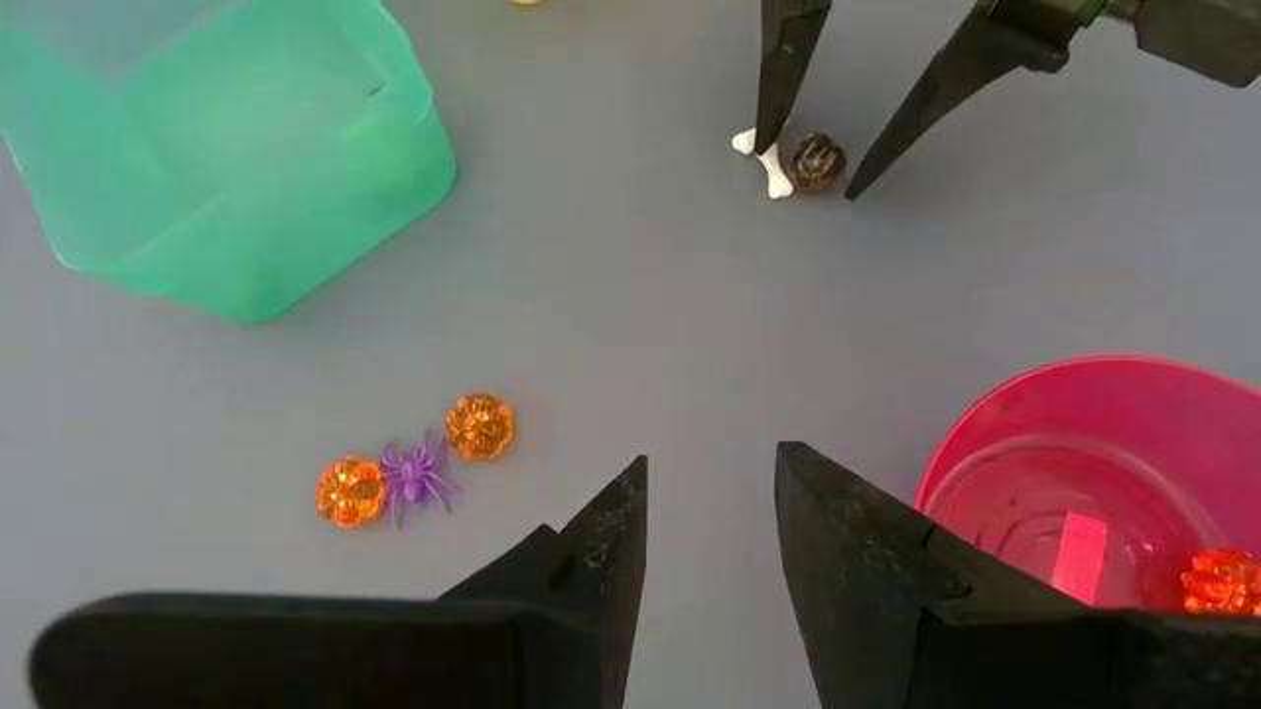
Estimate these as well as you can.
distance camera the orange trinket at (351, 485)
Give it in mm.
It's roughly 220 mm from the lens.
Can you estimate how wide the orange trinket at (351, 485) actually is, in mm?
23 mm or so.
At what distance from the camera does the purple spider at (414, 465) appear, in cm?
The depth is 22.4 cm.
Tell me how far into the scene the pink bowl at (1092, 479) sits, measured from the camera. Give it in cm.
20.1 cm from the camera.
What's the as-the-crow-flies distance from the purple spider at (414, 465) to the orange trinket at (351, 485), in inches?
My estimate is 0.9 in.
